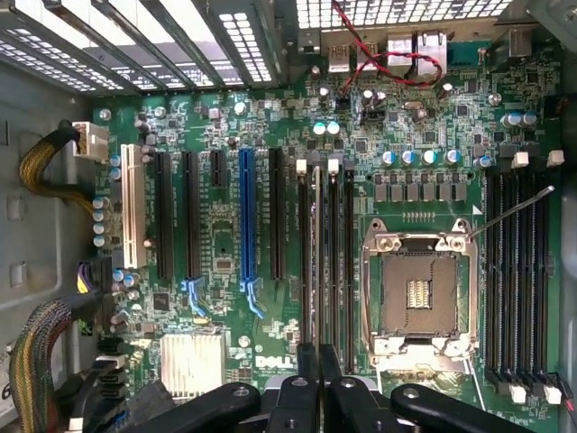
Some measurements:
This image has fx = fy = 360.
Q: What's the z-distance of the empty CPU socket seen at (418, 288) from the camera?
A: 9.5 inches
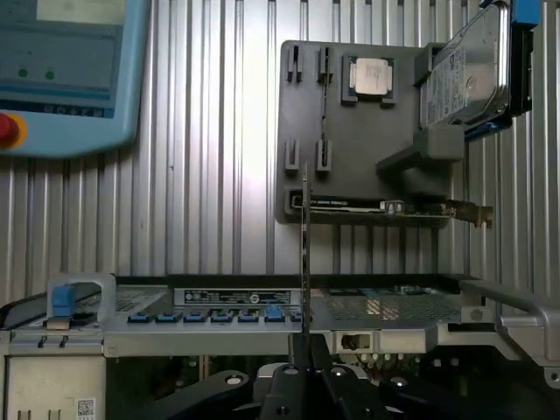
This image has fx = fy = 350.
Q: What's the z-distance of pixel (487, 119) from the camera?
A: 11.3 inches
